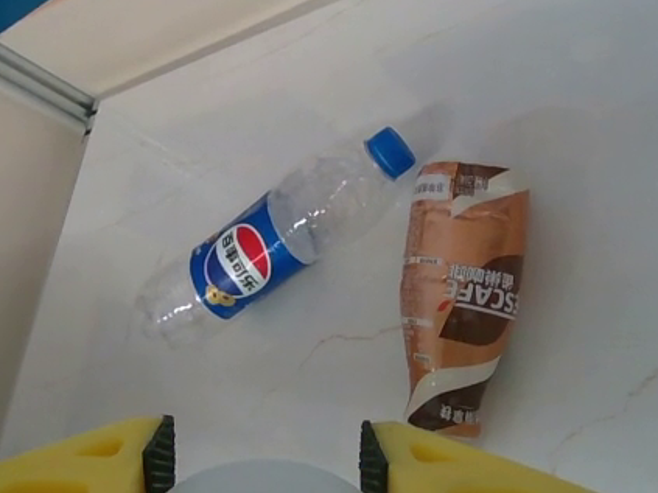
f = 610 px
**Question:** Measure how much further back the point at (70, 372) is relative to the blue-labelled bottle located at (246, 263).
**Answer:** 6.7 inches.

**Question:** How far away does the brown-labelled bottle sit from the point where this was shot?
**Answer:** 11.9 inches.

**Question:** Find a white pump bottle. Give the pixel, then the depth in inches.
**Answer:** I don't see the white pump bottle anywhere in the frame.

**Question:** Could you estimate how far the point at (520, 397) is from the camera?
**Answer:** 12.7 inches.

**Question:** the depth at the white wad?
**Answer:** I can't tell, because I don't see any white wad.

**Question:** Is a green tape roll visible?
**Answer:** No.

